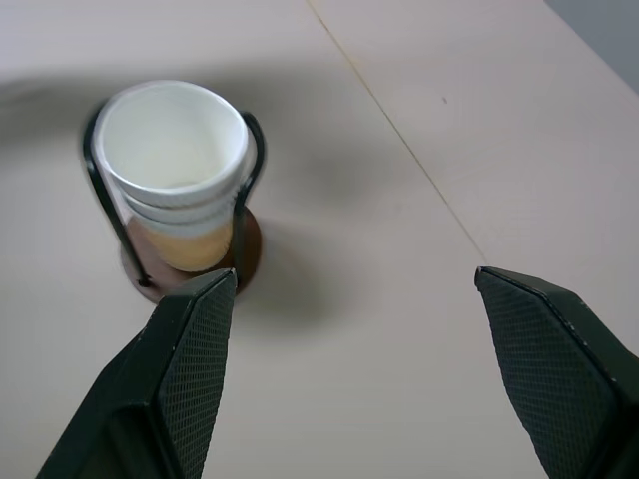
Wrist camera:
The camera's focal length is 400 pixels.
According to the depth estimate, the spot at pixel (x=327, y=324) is 12.2 inches from the camera.
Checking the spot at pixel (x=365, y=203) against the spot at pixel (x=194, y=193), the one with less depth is the spot at pixel (x=194, y=193).
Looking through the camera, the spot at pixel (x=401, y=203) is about 14.9 inches away.
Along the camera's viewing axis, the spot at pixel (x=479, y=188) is 16.1 inches out.
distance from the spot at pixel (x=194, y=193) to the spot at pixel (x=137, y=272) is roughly 4.6 inches
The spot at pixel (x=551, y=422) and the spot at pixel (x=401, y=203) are 12.4 inches apart.
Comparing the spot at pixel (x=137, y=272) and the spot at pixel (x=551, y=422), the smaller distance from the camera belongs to the spot at pixel (x=551, y=422).
